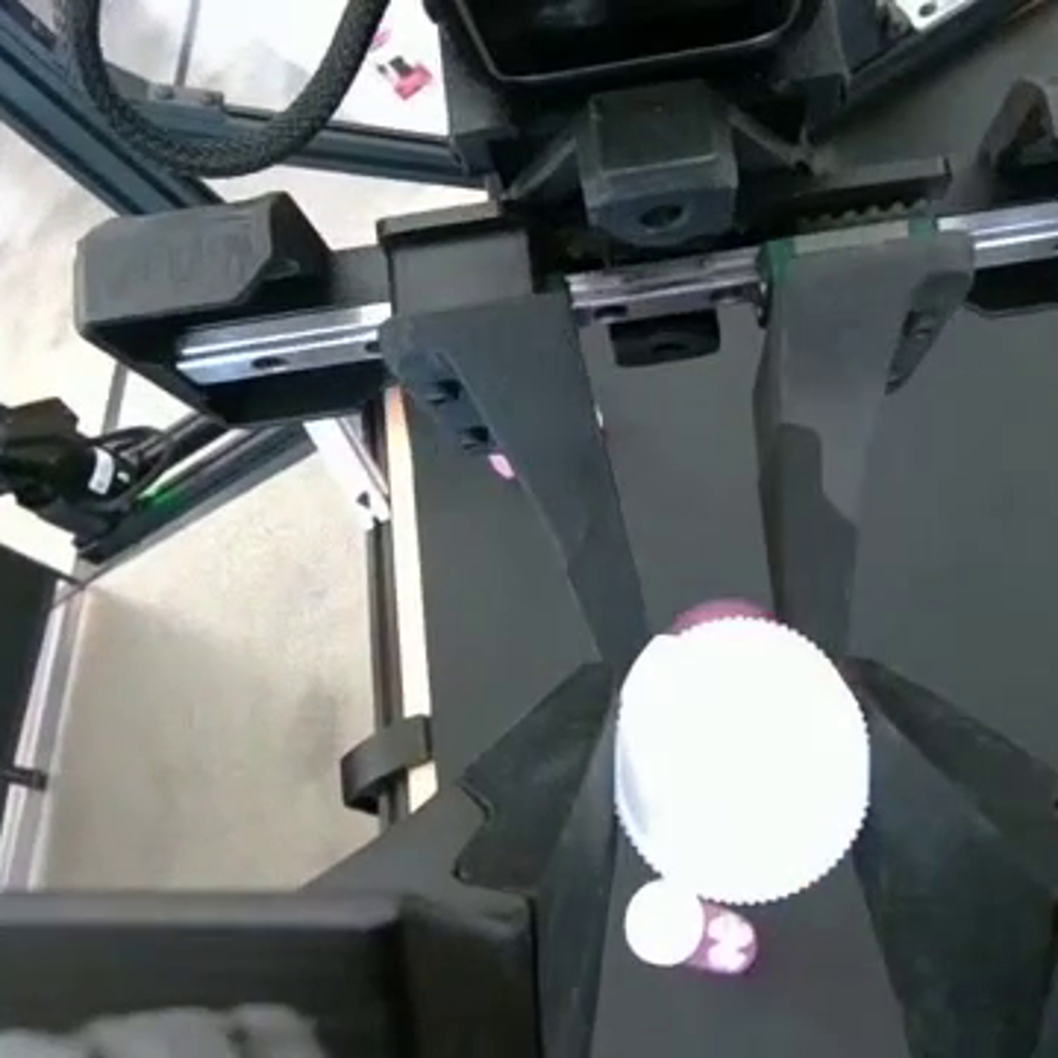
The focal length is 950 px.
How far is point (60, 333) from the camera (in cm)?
300.3
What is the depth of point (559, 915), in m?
0.07
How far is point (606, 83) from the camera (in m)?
0.14
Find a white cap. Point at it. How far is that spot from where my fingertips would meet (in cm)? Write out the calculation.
Where the fingertips would meet: pixel (721, 696), depth: about 10.9 cm
White cap: pixel (739, 747), depth: about 9.0 cm
Ahead = object depth - fingertip depth = 9.0 - 10.9 = -1.9 cm
Right of the fingertips: about 0.0 cm
Down from the fingertips: about 0.2 cm
Distance = sqrt(ahead^2 + right^2 + down^2) = sqrt((-1.9)^2 + 0.0^2 + 0.2^2) = 1.9 cm
